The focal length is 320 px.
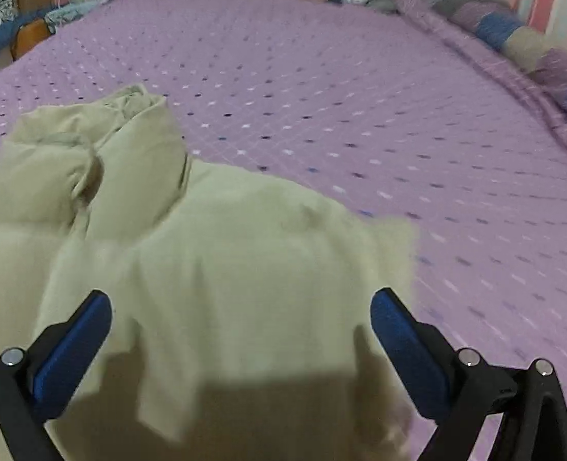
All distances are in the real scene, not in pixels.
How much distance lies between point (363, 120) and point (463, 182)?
0.16 meters

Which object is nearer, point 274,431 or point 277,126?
point 274,431

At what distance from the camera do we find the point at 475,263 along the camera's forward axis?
28.2 centimetres

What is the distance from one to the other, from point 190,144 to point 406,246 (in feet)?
0.85

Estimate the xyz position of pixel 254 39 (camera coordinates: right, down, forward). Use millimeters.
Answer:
(-53, -409, 594)

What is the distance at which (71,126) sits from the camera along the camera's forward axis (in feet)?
0.86

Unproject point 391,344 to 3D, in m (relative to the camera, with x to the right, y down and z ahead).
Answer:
(0.038, 0.040, 0.101)

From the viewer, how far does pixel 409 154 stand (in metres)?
0.38

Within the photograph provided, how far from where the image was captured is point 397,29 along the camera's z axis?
843 mm

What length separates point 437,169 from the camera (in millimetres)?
369

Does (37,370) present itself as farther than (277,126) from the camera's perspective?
No

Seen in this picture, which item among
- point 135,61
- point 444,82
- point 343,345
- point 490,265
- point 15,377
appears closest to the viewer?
point 15,377

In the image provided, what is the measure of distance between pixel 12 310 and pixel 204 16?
0.87 meters

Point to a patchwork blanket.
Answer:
(546, 41)

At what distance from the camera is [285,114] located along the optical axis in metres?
0.40

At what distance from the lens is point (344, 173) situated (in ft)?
1.11

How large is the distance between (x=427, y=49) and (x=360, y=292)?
88.0 cm

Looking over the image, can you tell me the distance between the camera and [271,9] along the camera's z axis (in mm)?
818
